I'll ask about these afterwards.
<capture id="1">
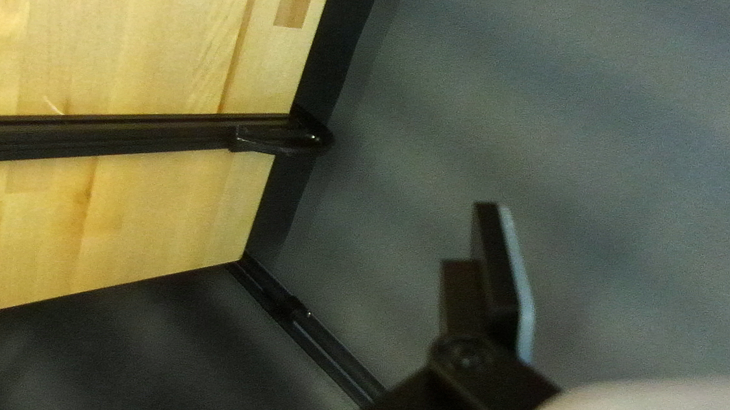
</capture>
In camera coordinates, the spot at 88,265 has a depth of 535mm.
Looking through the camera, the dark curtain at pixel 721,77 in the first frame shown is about 502mm away.
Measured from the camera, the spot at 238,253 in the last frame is 642mm away.
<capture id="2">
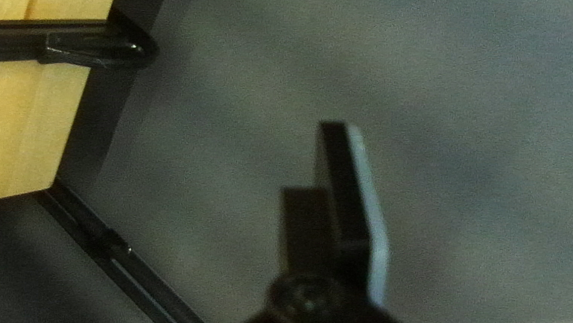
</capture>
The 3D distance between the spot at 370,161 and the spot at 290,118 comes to 83mm.
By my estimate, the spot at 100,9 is 556mm from the camera.
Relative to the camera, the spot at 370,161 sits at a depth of 638mm.
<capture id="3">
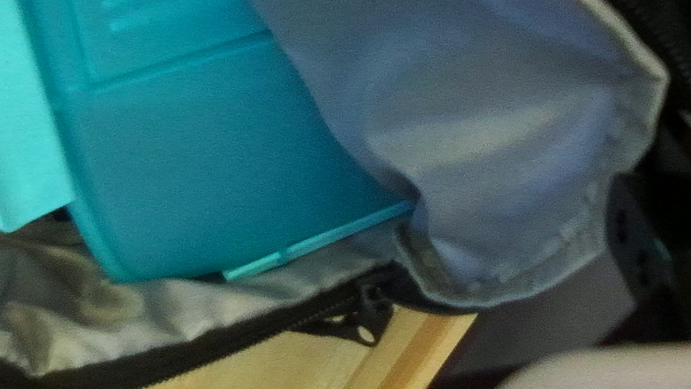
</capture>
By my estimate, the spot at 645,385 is 76mm from the camera.
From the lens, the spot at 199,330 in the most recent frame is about 233mm away.
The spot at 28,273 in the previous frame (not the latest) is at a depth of 762mm.
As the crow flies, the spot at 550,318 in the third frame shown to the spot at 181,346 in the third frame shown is 493mm.
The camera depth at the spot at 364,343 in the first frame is 762mm.
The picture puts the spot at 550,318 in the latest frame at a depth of 673mm.
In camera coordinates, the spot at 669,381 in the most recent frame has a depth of 77mm.
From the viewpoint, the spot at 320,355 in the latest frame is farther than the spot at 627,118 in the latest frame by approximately 322mm.
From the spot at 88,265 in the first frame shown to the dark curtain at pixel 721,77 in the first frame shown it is 503mm.
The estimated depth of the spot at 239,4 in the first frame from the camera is 490mm.
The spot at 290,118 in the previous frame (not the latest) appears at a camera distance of 676mm.
